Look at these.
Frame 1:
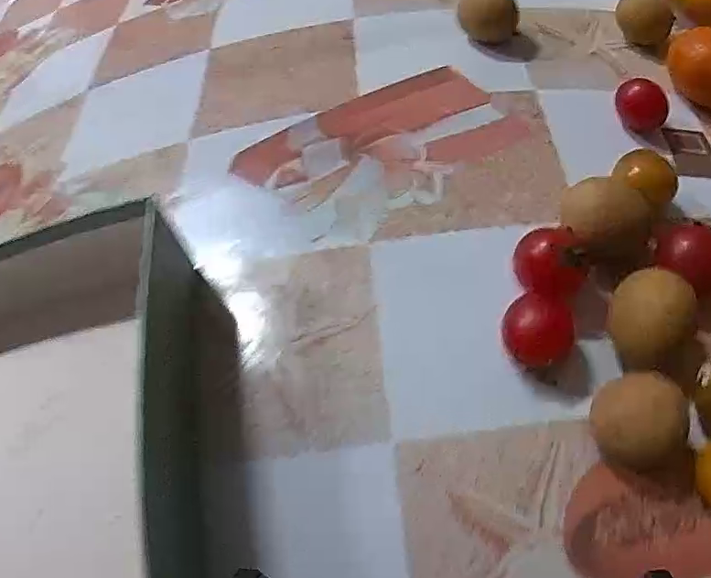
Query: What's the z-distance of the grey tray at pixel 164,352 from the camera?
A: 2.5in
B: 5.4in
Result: B
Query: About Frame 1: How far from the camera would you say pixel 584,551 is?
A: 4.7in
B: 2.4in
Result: A
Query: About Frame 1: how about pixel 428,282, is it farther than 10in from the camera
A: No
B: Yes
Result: A
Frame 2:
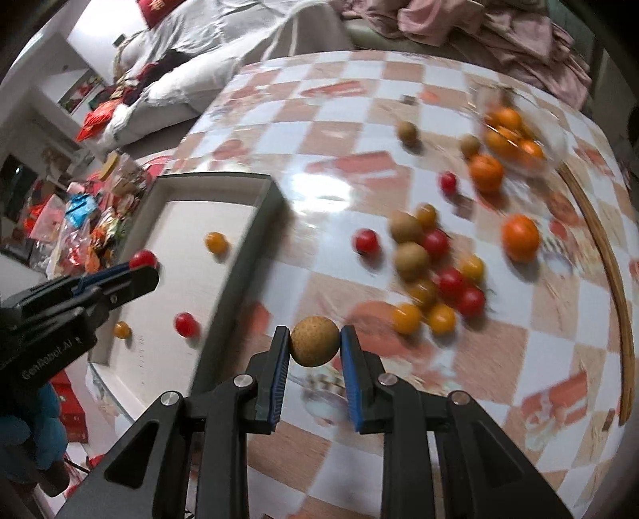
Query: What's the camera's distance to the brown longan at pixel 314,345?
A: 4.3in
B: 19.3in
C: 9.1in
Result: A
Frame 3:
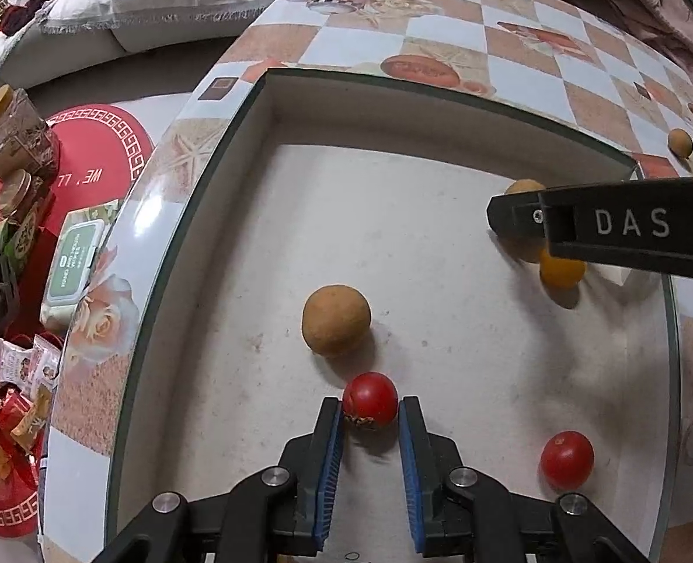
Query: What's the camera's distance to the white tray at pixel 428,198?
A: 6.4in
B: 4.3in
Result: A
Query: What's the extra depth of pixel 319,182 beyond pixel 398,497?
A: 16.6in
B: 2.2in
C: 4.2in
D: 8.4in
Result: B
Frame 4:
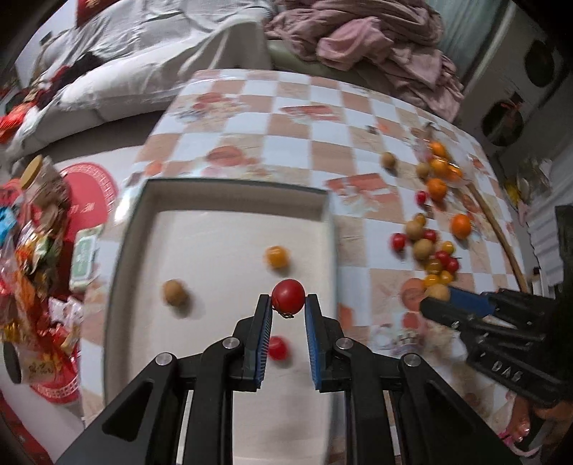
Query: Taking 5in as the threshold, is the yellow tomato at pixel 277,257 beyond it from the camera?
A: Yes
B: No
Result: A
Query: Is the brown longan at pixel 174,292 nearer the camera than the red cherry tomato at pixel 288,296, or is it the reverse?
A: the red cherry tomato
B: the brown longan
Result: A
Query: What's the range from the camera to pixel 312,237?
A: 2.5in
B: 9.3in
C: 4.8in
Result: B
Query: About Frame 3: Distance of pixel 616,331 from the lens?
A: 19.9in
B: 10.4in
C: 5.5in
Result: C
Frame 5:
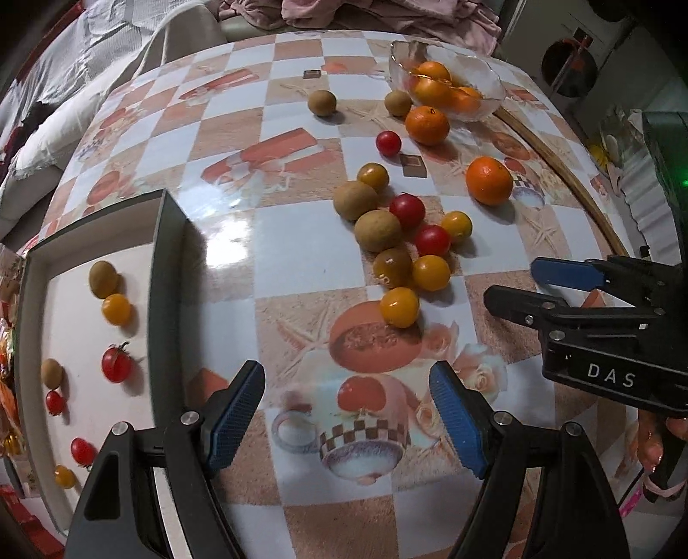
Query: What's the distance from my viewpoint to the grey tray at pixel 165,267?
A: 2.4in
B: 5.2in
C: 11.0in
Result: B
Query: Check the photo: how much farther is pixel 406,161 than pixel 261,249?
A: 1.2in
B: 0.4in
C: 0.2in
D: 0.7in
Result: A
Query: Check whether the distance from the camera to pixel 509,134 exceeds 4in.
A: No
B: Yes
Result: B
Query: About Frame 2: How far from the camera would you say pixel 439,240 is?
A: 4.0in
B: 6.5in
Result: B
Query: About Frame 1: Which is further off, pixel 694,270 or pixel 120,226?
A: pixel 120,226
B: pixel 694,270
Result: A
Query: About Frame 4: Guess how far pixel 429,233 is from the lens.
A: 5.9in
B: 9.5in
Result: B
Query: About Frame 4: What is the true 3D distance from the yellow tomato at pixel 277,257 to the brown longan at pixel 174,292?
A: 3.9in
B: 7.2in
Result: A
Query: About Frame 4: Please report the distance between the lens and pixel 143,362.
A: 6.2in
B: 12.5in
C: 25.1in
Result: A
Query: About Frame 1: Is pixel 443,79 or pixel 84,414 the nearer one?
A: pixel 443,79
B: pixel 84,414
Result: B
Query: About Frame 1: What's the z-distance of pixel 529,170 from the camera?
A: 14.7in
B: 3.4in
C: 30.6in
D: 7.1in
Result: D
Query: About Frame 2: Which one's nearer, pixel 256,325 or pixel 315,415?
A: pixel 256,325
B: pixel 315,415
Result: B
